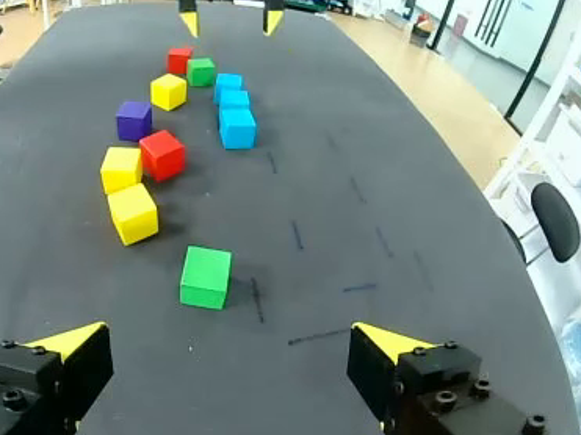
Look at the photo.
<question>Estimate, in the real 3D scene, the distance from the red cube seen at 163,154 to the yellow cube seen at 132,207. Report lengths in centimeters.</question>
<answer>6.5 centimeters or so.</answer>
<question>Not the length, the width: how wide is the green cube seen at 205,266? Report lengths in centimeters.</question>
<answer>Best guess: 3.0 centimeters.</answer>
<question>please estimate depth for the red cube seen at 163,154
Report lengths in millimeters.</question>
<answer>277 millimeters, roughly.</answer>
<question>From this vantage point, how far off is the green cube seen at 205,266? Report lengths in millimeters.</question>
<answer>The green cube seen at 205,266 sits about 211 millimeters away.</answer>
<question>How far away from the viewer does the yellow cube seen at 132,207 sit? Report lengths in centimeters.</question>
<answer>Estimated at 23.4 centimeters.</answer>
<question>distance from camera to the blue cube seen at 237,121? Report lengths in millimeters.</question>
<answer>323 millimeters, roughly.</answer>
